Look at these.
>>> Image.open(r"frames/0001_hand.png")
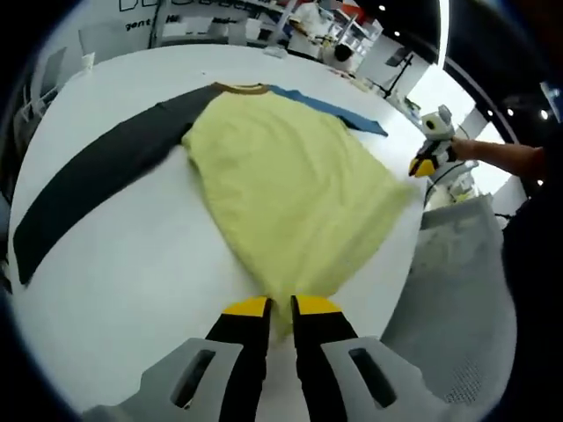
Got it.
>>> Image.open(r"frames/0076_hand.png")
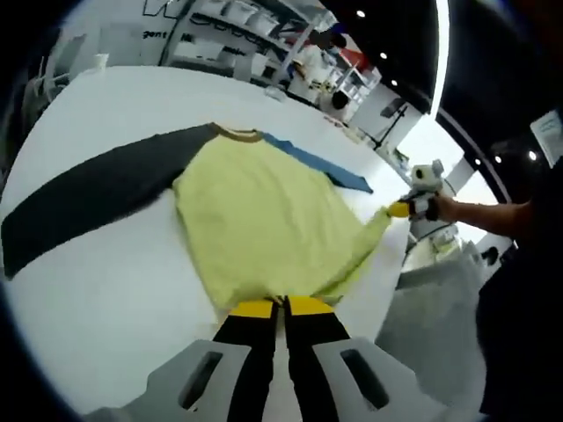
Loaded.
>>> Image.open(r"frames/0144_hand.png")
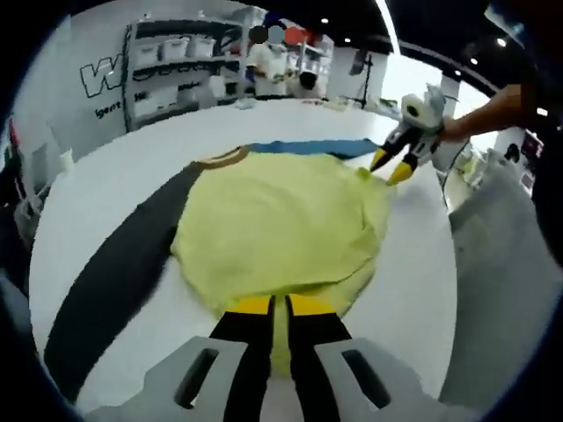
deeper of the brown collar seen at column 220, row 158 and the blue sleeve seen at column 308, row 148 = The blue sleeve
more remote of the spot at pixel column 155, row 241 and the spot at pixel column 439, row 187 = The spot at pixel column 439, row 187
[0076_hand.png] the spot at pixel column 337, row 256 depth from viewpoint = 27.6 centimetres
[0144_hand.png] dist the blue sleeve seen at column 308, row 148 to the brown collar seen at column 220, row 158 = 20.8 centimetres
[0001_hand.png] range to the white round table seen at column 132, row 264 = 10.7 centimetres
